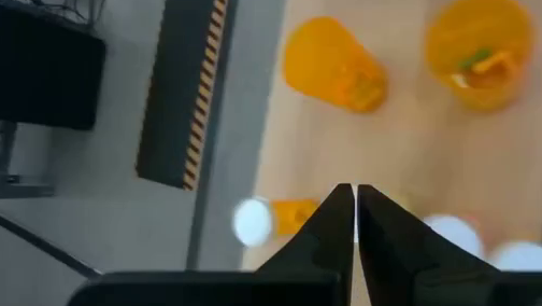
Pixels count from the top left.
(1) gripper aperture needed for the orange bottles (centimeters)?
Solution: 4.2
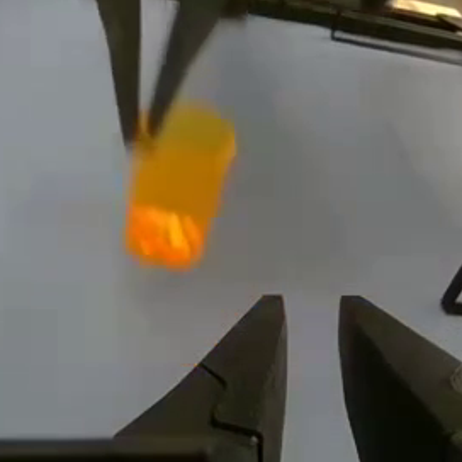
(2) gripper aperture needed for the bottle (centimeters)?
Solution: 3.9
